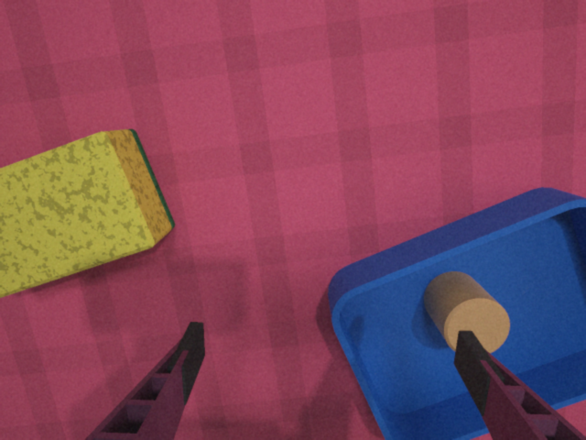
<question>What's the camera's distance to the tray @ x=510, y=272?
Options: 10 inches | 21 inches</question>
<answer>10 inches</answer>
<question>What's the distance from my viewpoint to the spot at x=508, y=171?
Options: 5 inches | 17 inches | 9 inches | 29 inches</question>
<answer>9 inches</answer>
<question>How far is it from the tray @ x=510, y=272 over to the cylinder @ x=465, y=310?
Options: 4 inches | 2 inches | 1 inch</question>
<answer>2 inches</answer>
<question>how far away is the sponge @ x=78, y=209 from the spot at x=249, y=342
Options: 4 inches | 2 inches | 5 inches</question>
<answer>5 inches</answer>
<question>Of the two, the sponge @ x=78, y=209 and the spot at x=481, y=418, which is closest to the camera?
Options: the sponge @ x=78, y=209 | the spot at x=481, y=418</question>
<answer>the sponge @ x=78, y=209</answer>
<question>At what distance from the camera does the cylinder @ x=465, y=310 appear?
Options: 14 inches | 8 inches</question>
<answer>8 inches</answer>
